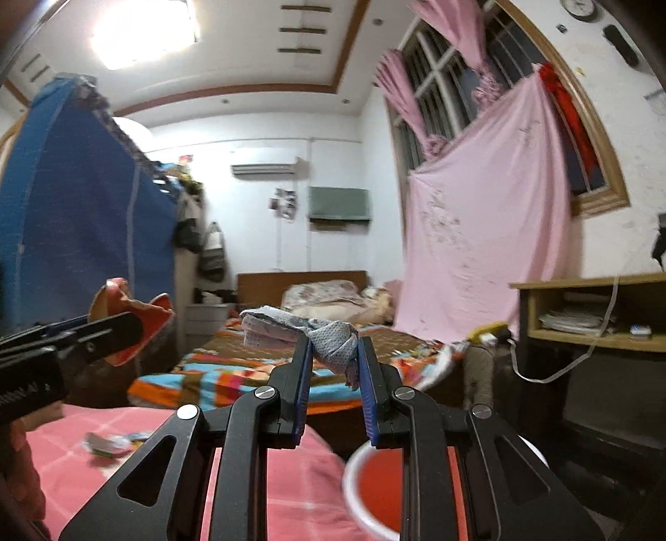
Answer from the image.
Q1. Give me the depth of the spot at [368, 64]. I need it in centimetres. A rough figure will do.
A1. approx. 211 centimetres

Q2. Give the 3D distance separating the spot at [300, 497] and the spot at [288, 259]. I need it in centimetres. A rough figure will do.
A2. approx. 269 centimetres

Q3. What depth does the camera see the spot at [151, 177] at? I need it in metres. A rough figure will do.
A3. approx. 1.33 metres

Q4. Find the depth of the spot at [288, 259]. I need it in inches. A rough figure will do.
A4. approx. 110 inches

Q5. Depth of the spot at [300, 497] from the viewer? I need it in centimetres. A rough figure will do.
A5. approx. 18 centimetres

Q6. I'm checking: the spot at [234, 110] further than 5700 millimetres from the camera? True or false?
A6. false

